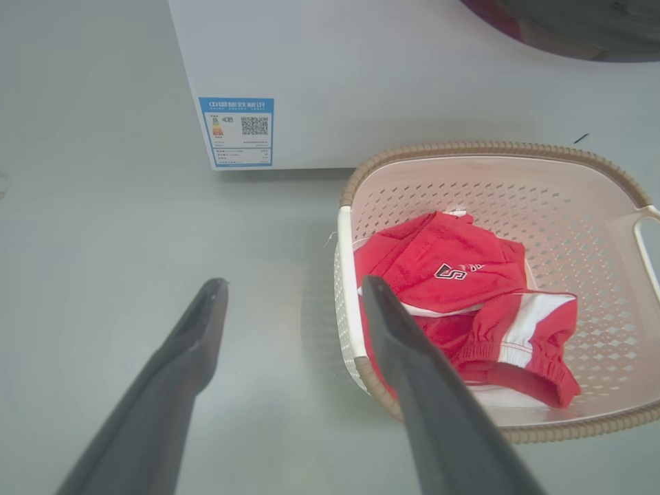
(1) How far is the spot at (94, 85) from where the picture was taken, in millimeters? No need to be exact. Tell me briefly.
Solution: 462 millimeters.
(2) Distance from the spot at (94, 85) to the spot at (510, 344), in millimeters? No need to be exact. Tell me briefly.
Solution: Roughly 610 millimeters in a straight line.
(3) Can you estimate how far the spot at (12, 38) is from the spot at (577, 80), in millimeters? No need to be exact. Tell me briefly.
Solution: About 760 millimeters apart.
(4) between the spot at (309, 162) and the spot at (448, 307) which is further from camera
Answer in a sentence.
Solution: My answer is the spot at (309, 162).
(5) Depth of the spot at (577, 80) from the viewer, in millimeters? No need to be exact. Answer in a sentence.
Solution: The depth is 320 millimeters.
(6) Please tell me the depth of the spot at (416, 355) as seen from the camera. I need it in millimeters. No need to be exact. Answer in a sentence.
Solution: I'd estimate 70 millimeters.
